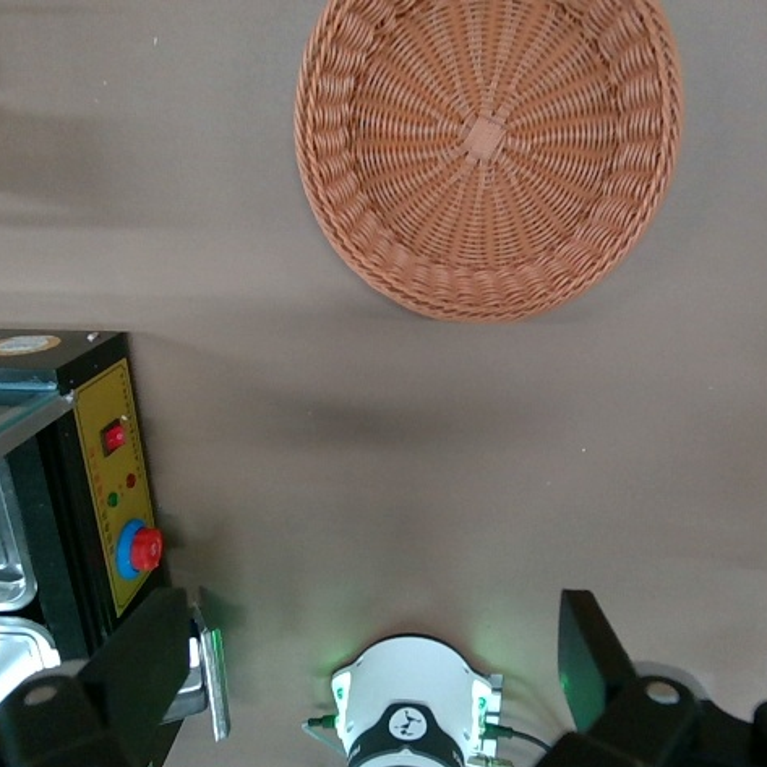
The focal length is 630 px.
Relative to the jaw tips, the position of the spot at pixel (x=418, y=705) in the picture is lower.
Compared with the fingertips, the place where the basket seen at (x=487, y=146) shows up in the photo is higher.
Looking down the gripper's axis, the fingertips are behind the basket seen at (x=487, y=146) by 0.396 m.
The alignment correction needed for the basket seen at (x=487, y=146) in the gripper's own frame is 0.065 m right and 0.198 m up.
